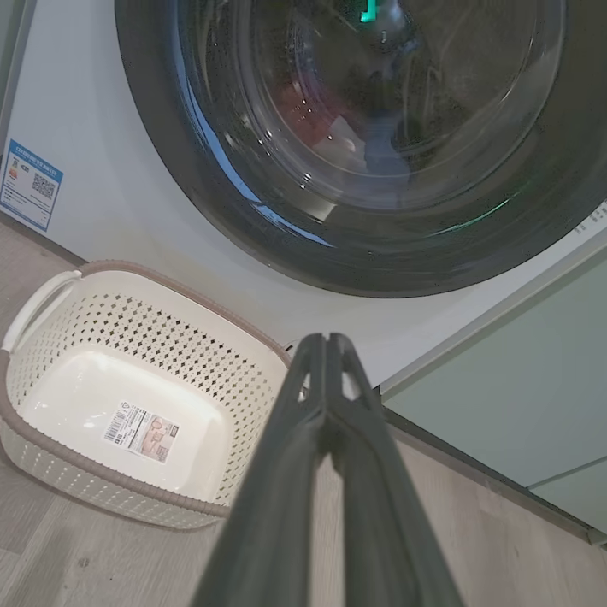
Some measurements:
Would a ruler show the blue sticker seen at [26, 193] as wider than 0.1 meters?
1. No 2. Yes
1
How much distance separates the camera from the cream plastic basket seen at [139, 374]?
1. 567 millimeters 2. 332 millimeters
1
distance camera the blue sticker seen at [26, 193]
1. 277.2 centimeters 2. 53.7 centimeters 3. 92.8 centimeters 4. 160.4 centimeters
2
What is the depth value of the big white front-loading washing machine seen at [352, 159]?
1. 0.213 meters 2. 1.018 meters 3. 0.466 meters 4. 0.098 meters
3
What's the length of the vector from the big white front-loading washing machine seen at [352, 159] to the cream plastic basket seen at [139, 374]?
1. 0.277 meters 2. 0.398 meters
2
